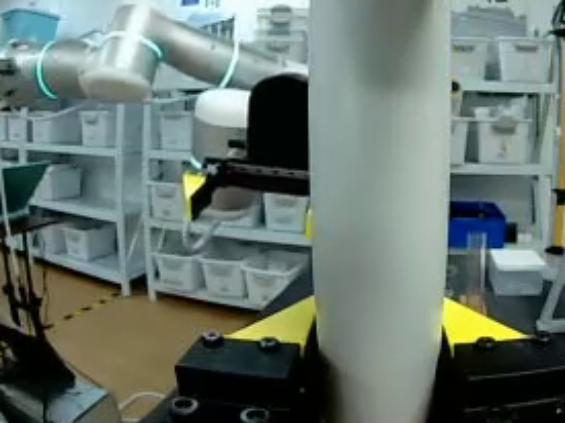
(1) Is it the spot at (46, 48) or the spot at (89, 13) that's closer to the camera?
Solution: Closer: the spot at (46, 48)
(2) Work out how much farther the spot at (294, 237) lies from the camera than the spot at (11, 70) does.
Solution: by 1.60 m
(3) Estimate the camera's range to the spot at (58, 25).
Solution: Depth: 3.33 m.
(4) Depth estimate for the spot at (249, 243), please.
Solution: The camera is 2.85 m from the spot at (249, 243).
